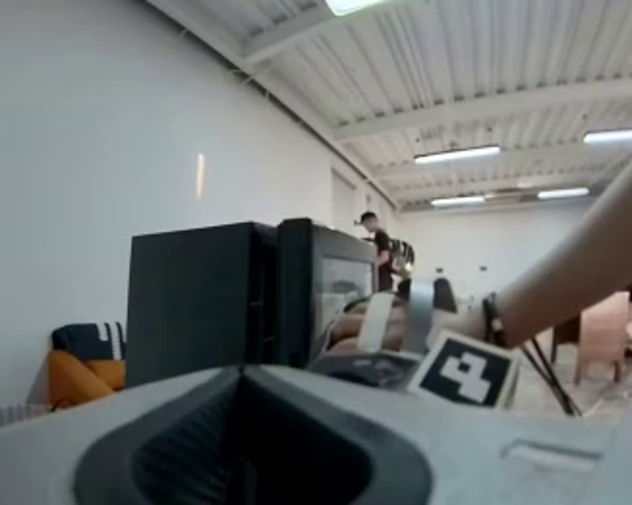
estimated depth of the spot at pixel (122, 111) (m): 1.34
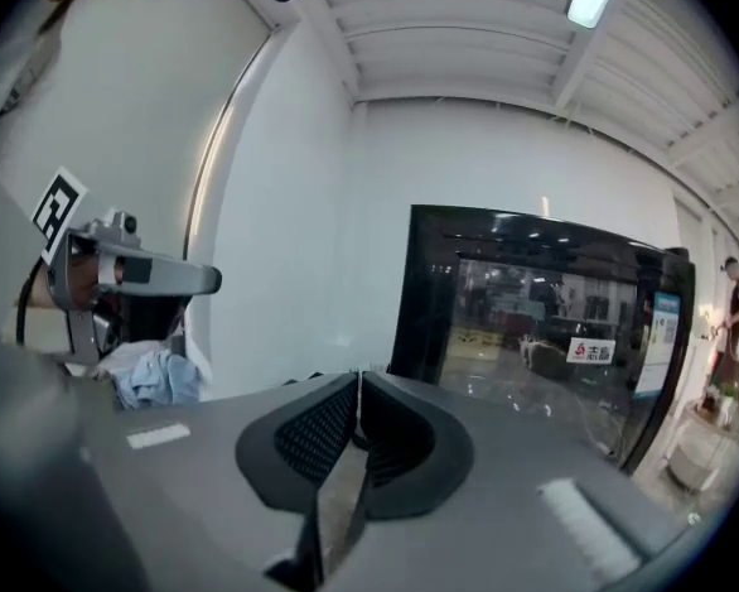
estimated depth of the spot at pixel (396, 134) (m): 1.43
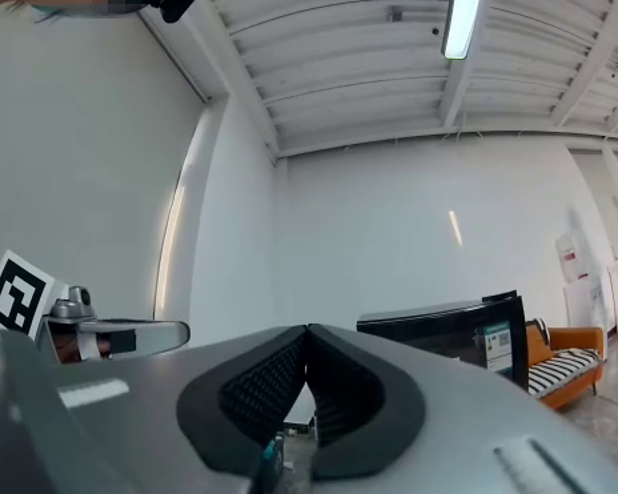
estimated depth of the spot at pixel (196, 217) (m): 0.98
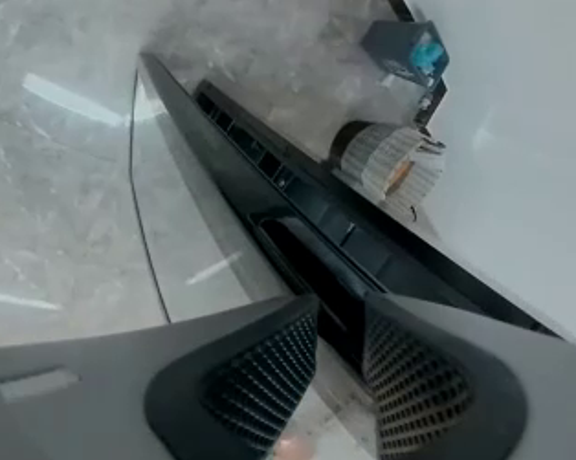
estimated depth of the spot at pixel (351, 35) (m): 0.90
